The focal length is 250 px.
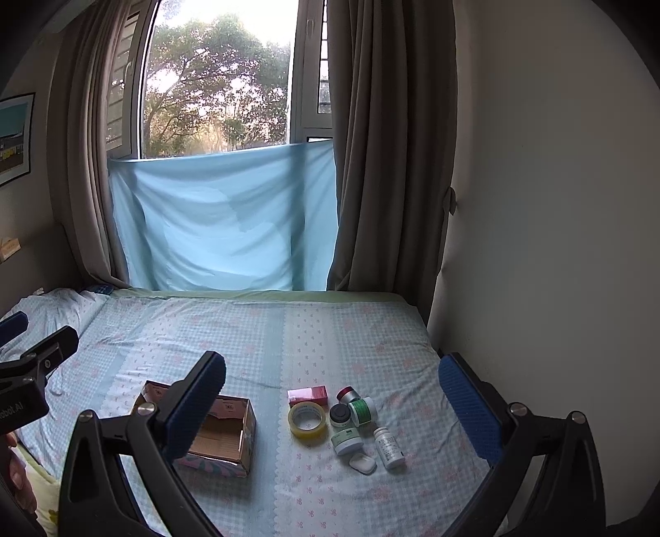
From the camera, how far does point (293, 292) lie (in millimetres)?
1092

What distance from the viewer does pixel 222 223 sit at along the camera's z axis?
1.149 meters

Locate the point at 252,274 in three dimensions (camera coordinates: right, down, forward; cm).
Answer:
(-41.8, -4.2, 132.2)

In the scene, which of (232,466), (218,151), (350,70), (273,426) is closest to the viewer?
(232,466)

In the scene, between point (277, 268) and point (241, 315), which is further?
point (277, 268)

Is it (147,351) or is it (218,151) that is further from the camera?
(218,151)

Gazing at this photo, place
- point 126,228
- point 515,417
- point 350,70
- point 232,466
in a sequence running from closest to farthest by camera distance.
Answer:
1. point 515,417
2. point 232,466
3. point 350,70
4. point 126,228

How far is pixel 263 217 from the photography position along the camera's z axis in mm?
1153

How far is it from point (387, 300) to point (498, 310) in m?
0.489

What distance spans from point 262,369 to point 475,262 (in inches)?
31.81

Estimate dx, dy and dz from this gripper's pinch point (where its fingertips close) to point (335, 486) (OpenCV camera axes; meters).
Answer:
(0.011, 0.417, 0.299)

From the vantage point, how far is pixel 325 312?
980mm

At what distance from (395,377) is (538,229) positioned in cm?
59.7

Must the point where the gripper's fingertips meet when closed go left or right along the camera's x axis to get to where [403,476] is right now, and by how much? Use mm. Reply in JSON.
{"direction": "right", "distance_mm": 167}

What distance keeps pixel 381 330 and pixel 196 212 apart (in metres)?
1.021

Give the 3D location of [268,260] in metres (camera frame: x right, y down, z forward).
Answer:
(-0.318, -0.113, 1.283)

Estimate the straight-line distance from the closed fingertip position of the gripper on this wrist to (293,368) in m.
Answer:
0.666

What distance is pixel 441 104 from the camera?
73.0 cm

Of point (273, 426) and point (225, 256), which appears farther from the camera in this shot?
point (225, 256)

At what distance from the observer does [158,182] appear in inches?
39.41

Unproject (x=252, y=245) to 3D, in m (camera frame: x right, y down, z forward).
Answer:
(-0.390, -0.187, 1.227)

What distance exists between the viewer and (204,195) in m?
1.067

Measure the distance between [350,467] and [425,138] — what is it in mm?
1089

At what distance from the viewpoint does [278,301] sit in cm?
103.1

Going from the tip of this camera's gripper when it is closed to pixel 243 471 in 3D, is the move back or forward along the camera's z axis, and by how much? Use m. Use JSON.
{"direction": "forward", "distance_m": 0.289}

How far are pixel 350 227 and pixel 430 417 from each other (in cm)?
73.5

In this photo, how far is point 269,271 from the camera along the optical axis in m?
1.322
